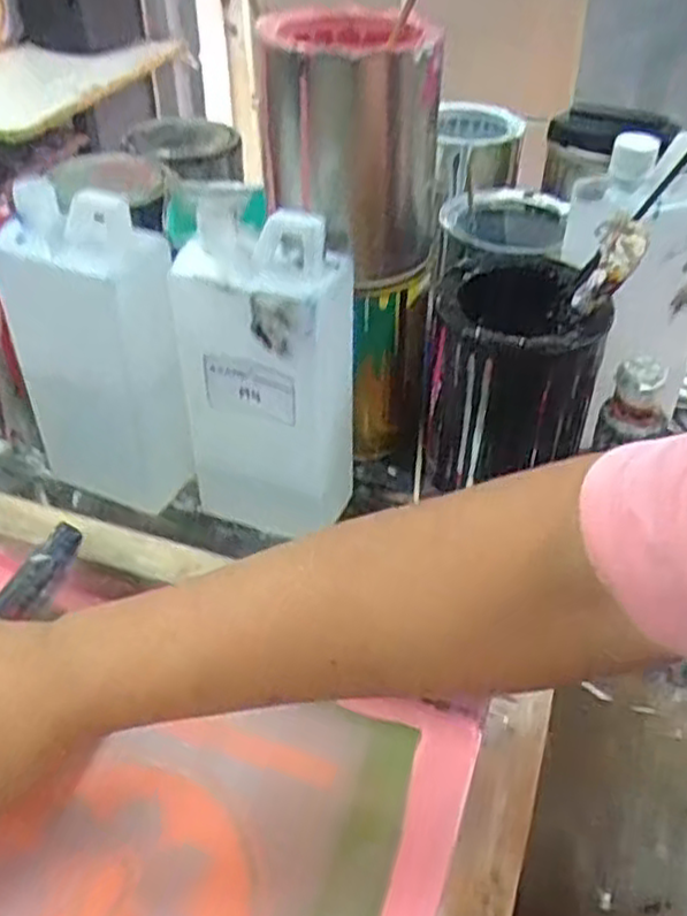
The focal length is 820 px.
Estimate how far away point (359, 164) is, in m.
0.449
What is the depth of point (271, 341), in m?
0.485
